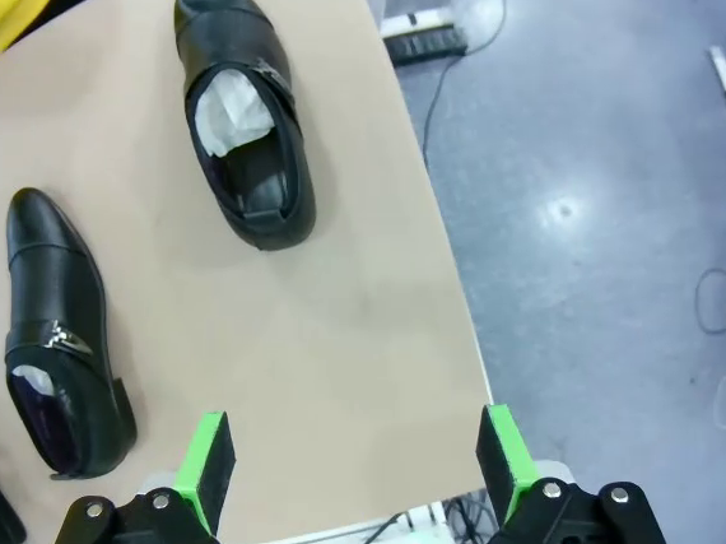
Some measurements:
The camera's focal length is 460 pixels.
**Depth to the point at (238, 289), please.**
Approx. 38.7 cm.

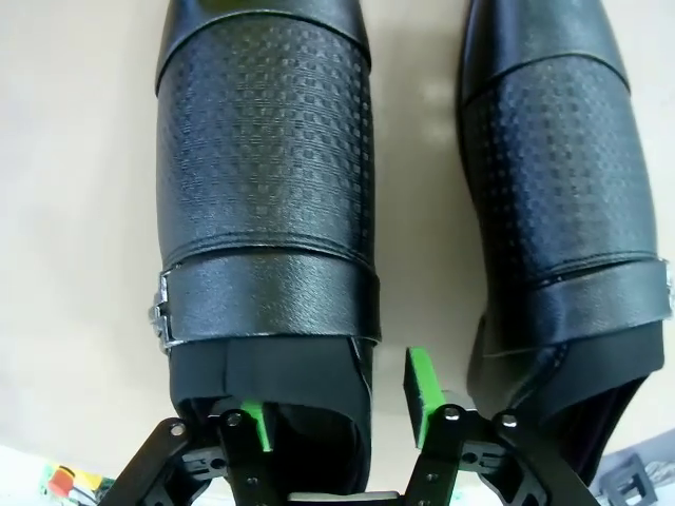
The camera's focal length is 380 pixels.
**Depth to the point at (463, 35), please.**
Approx. 14.2 cm.

